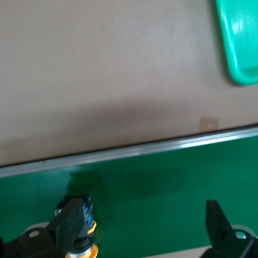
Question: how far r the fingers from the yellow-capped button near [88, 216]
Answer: The yellow-capped button near [88, 216] is 121 millimeters away.

